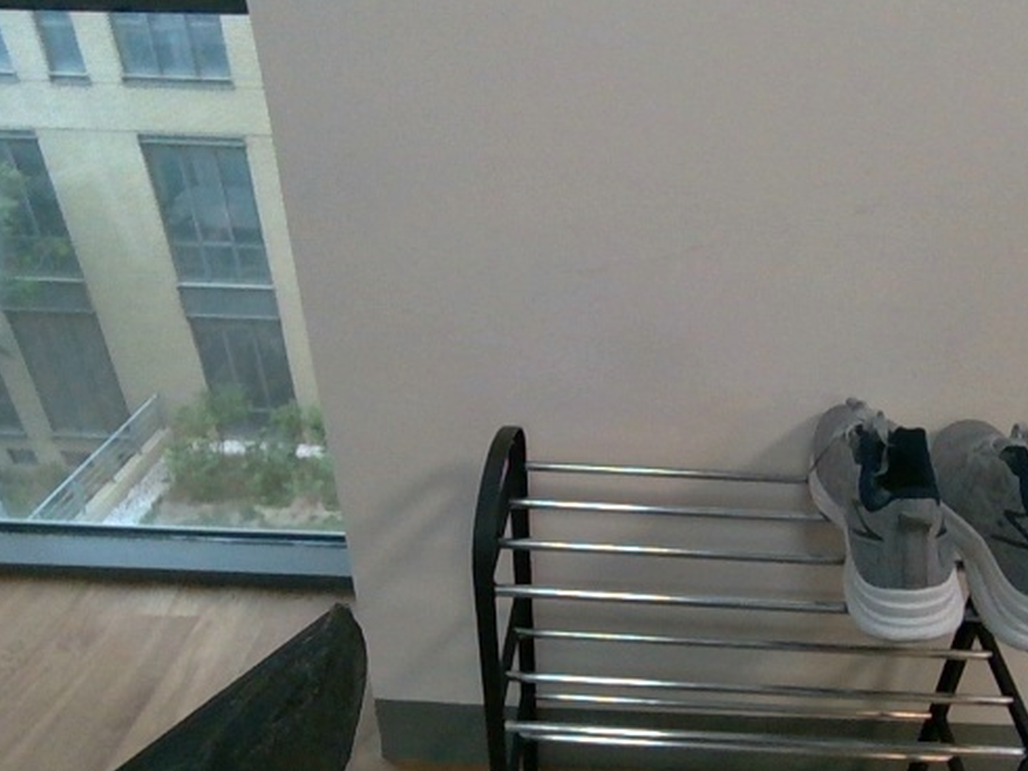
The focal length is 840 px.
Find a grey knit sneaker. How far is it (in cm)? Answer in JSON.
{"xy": [869, 474], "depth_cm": 61.5}
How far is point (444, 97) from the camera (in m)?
0.621
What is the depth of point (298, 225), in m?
0.673
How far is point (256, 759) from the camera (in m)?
0.076
